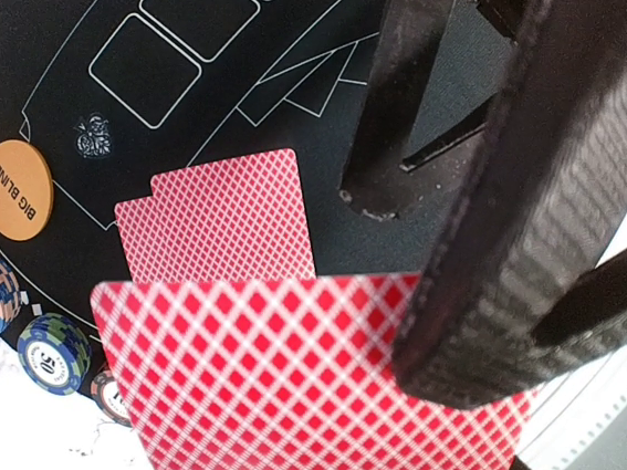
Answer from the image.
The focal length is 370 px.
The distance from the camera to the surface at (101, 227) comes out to 153 millimetres.
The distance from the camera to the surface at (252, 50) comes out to 138 millimetres.
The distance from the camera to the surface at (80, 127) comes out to 140 millimetres.
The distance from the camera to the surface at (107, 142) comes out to 143 millimetres.
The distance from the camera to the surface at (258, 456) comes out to 49 millimetres.
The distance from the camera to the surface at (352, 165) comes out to 81 millimetres.
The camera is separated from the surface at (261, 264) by 161 millimetres.
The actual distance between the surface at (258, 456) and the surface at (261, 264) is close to 115 millimetres.
